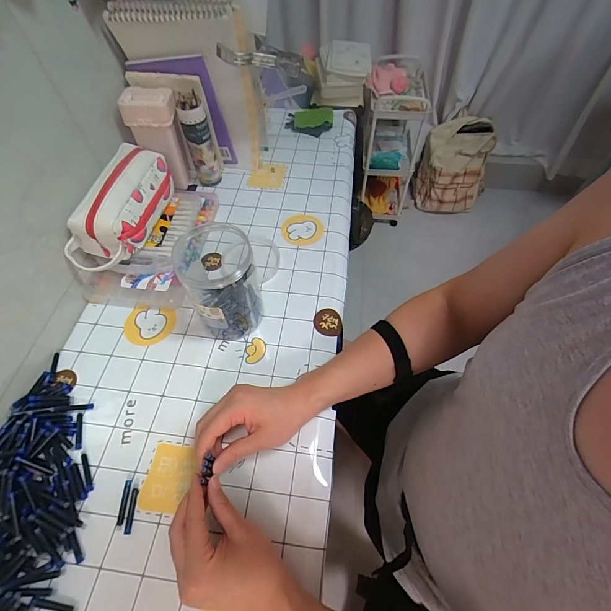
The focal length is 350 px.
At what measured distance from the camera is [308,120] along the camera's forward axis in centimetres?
85.2

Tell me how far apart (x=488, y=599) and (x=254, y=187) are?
71.5 cm

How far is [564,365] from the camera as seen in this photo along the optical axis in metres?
0.25

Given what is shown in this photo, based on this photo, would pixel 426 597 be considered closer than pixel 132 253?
Yes

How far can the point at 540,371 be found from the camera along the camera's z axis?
0.27m

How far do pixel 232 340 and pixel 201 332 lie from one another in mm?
52

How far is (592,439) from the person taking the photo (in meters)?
0.22

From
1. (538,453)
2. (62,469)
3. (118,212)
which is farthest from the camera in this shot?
(118,212)

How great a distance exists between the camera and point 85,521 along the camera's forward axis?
0.40 m

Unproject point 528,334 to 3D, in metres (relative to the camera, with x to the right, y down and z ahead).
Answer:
(0.184, 0.024, 0.285)

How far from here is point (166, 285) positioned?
55.9 centimetres

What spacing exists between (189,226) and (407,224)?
1.41 m

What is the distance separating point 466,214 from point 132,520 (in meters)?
1.87

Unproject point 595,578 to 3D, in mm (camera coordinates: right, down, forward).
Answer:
(168, 158, 201)

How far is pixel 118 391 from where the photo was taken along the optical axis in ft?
1.61

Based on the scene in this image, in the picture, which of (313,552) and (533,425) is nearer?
(533,425)

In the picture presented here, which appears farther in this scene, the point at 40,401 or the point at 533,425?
the point at 40,401

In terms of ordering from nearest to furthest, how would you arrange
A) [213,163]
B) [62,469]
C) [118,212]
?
1. [62,469]
2. [118,212]
3. [213,163]

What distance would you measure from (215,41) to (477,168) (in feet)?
4.89

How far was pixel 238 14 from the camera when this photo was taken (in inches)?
21.75

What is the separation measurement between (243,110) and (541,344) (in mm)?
659

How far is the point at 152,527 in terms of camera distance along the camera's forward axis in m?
0.40

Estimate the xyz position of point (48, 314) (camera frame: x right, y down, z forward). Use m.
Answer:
(-0.379, 0.013, 0.509)
